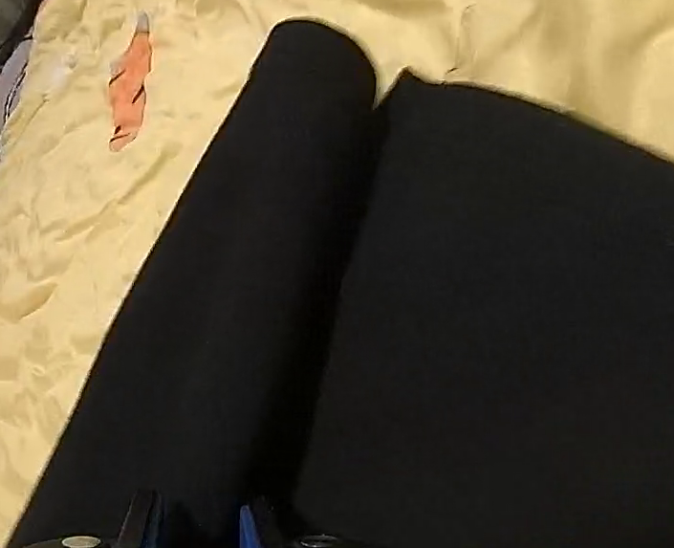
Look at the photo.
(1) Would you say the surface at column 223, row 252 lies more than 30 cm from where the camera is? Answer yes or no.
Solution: No.
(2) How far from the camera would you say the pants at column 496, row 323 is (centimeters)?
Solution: 12.8 cm.
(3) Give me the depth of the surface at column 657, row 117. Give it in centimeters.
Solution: 11.8 cm.
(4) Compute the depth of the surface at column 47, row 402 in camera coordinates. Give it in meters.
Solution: 0.288 m.
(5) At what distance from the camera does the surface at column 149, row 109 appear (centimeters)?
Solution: 32.5 cm.
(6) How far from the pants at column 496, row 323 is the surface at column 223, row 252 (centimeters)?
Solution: 6.3 cm.
